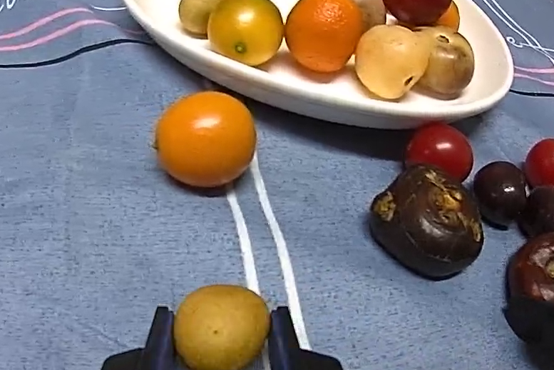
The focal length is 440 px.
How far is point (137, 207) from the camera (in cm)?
16.6
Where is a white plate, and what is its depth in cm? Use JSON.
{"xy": [491, 68], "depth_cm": 22.5}
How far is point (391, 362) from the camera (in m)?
0.137
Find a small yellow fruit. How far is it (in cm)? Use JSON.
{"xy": [221, 340], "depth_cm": 10.8}
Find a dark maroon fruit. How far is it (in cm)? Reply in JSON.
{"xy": [549, 268], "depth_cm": 14.4}
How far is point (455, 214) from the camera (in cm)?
15.1
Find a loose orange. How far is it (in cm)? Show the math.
Pixel: (206, 139)
Edge pixels: (155, 140), (257, 140)
Span in the image = 257 - 155 = 102 px
True span ≈ 3.8 cm
Depth = focal length * true span / span in the image = 440 * 3.8 / 102 = 16.4 cm
